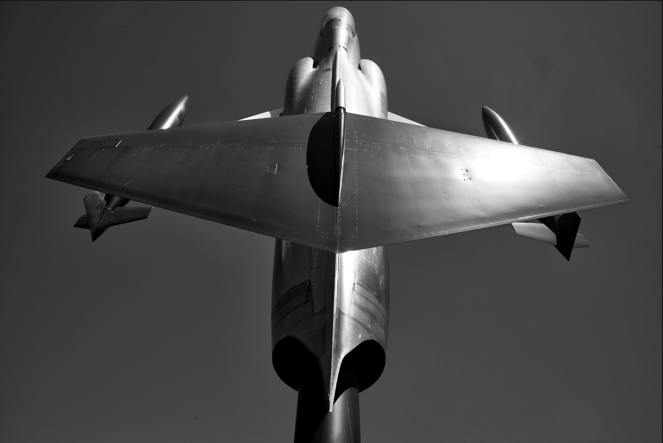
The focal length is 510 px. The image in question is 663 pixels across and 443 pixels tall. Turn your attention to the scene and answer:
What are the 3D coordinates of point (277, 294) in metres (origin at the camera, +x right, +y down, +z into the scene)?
(-1.15, 1.56, 10.87)

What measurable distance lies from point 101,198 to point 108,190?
3.26 m

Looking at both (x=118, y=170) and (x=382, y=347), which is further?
(x=382, y=347)

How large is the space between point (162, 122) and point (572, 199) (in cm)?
1012

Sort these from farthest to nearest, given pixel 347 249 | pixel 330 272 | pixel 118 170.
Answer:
1. pixel 330 272
2. pixel 118 170
3. pixel 347 249

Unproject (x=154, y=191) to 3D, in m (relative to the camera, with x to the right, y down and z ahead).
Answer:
(-2.56, -0.43, 7.42)

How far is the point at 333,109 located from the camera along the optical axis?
357 inches

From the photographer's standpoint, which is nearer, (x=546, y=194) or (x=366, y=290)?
(x=546, y=194)

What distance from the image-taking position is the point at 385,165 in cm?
779

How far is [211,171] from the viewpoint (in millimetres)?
7691

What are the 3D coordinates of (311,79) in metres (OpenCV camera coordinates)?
(-0.60, -4.34, 15.66)

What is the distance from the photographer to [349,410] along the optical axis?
9.25 m

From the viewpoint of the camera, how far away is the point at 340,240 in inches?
253

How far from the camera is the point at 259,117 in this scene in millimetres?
17688

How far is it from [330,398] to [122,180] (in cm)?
462

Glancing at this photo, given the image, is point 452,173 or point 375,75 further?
point 375,75

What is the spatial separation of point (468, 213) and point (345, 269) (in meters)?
3.40

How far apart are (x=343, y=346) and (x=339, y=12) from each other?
1445 cm

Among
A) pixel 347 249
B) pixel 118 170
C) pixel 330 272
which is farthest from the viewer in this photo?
pixel 330 272

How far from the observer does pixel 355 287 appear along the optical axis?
10008mm

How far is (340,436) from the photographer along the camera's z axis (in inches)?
343

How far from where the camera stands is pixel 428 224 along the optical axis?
7051mm

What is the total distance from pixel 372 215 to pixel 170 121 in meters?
8.63
